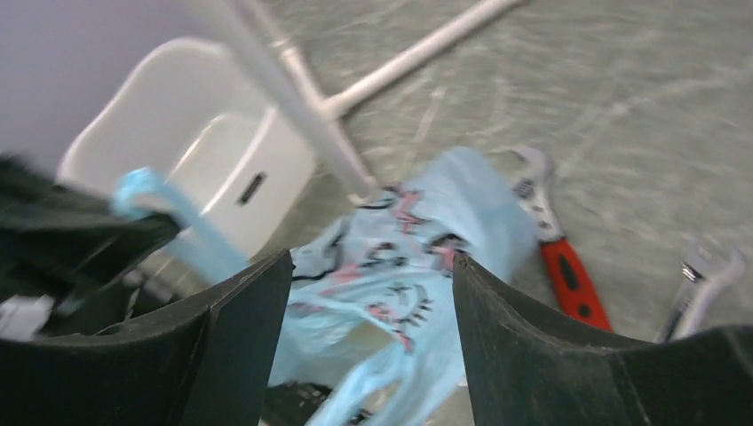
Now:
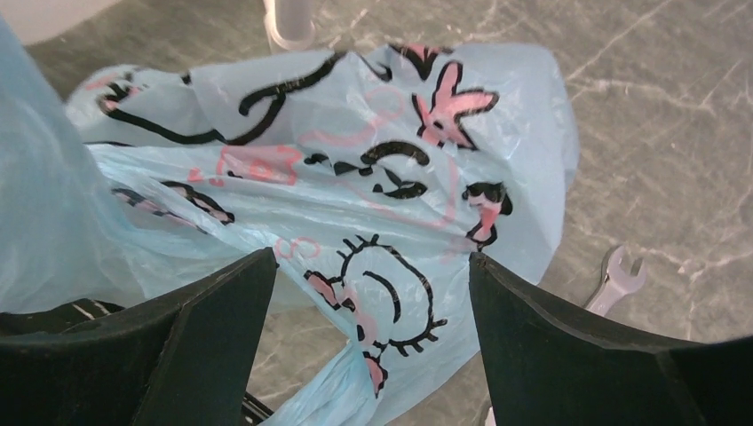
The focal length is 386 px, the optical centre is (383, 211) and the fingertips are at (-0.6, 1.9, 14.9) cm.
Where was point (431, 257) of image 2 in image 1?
[423, 282]
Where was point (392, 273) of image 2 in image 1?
[407, 298]
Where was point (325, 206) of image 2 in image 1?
[372, 282]
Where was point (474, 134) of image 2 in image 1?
[419, 214]
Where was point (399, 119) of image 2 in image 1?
[380, 231]
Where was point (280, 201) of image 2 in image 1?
[356, 288]
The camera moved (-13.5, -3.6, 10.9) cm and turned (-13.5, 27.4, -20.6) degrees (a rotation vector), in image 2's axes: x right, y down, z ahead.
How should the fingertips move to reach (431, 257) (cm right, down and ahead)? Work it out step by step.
Match in image 1: (423, 282)
Lens distortion: small
Without the rotation = (423, 282) rotated by (13.5, -27.4, 20.6) degrees = (222, 167)
Parallax in x = 222 − 431 = -209 px
Pixels from centre = 222 − 383 = -161 px
Depth = (focal length × move right − pixels from centre × move ahead) / parallax = (386 × (-13.5) − (-161) × 10.9) / (-209) = (-5211 − (-1754.9)) / (-209) = -3456.1 / (-209) = 16.5 cm
Right of the camera = (x − centre x) × depth / focal length = (431 − 383) × 16.5 / 386 = 2.1 cm
Down from the camera = (y − centre y) × depth / focal length = (257 − 211) × 16.5 / 386 = 2.0 cm
Offset = (right, down, depth) − fingertips = (2.1, 2.0, 16.5) − (-0.6, 1.9, 14.9) = (2.7, 0.1, 1.6) cm
Between the fingers? maybe
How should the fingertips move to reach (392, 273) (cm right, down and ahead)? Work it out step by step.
Match in image 1: (407, 298)
Lens distortion: small
Without the rotation = (407, 298) rotated by (13.5, -27.4, 20.6) degrees = (199, 178)
Parallax in x = 199 − 392 = -193 px
Pixels from centre = 199 − 383 = -184 px
Depth = (focal length × move right − pixels from centre × move ahead) / parallax = (386 × (-13.5) − (-184) × 10.9) / (-193) = (-5211 − (-2005.6)) / (-193) = -3205.4 / (-193) = 16.6 cm
Right of the camera = (x − centre x) × depth / focal length = (392 − 383) × 16.6 / 386 = 0.4 cm
Down from the camera = (y − centre y) × depth / focal length = (273 − 211) × 16.6 / 386 = 2.7 cm
Offset = (right, down, depth) − fingertips = (0.4, 2.7, 16.6) − (-0.6, 1.9, 14.9) = (1.0, 0.8, 1.7) cm
Between the fingers? no
